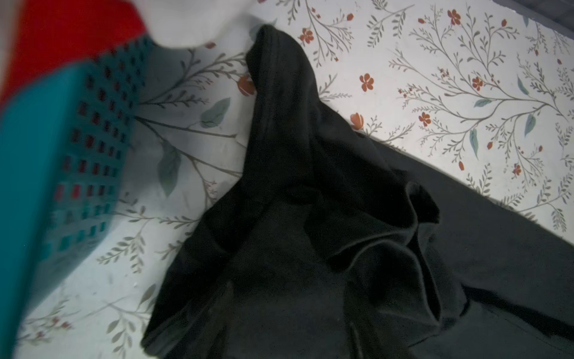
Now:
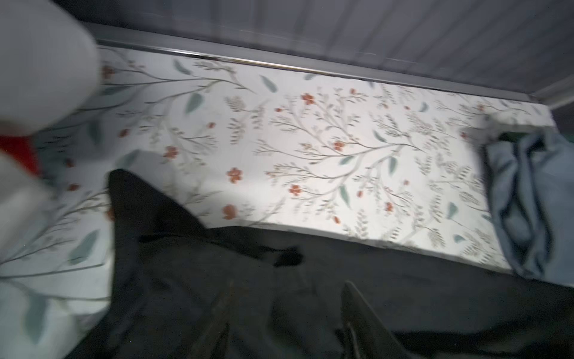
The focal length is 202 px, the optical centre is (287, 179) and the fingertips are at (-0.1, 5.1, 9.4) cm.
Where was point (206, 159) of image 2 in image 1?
[340, 55]
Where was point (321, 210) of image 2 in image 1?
[448, 150]
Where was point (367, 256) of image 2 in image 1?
[498, 215]
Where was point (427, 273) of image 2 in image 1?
[548, 252]
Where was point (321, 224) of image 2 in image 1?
[446, 165]
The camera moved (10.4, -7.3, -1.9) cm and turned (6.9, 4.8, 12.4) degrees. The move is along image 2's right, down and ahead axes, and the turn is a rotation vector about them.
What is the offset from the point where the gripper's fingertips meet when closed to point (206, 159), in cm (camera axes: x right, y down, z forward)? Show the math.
Same point in image 1: (340, 55)
Lens distortion: small
With the camera's turn undone = (340, 55) rotated by (-6.9, -4.8, -12.4) degrees = (297, 82)
Parallax in x = 297 - 206 = 91 px
Pixels from centre = 297 - 287 = 10 px
Depth = (focal length × move right - pixels from centre × move ahead) / parallax = (202 × 10.4 - 10 × (-1.9)) / 91 = (2100.8 - (-19)) / 91 = 2119.8 / 91 = 23.3 cm
Right of the camera = (x - centre x) × depth / focal length = (206 - 287) × 23.3 / 202 = -9.3 cm
Down from the camera = (y - centre y) × depth / focal length = (159 - 179) × 23.3 / 202 = -2.3 cm
Offset = (right, down, depth) - fingertips = (-9.3, -2.3, 23.3) - (-0.1, 5.1, 9.4) = (-9.2, -7.4, 13.9) cm
Between the fingers? no
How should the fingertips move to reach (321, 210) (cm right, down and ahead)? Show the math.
Same point in image 1: (448, 150)
Lens distortion: small
With the camera's turn undone = (448, 150) rotated by (-6.9, -4.8, -12.4) degrees = (413, 146)
Parallax in x = 413 - 321 = 92 px
Pixels from centre = 413 - 287 = 126 px
Depth = (focal length × move right - pixels from centre × move ahead) / parallax = (202 × 10.4 - 126 × (-1.9)) / 92 = (2100.8 - (-239.4)) / 92 = 2340.2 / 92 = 25.4 cm
Right of the camera ≈ 4.3 cm
Down from the camera ≈ 3.6 cm
Offset = (right, down, depth) - fingertips = (4.3, 3.6, 25.4) - (-0.1, 5.1, 9.4) = (4.4, -1.5, 16.0) cm
Between the fingers? no
